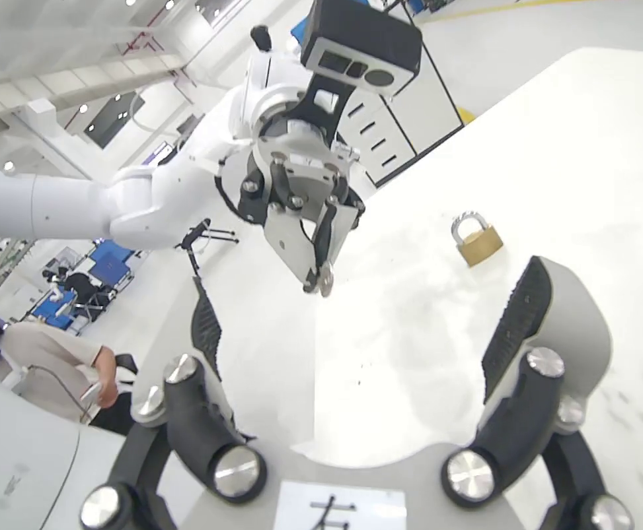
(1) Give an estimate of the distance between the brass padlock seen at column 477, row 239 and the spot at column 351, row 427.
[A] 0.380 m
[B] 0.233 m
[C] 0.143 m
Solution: [B]
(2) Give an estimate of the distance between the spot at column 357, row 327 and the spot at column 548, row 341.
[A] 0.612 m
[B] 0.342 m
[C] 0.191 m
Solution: [B]
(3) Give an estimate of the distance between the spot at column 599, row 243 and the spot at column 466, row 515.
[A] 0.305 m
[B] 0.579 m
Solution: [A]
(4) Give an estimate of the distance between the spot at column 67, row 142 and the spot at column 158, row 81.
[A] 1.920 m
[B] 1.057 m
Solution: [A]
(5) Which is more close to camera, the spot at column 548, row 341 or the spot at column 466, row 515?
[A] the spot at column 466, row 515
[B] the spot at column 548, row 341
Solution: [A]
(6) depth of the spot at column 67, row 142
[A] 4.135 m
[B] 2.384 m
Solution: [A]
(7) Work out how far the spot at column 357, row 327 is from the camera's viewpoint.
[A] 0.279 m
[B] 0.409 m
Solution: [B]
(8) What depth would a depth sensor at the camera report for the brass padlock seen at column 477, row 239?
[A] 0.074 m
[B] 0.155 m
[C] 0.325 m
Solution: [C]
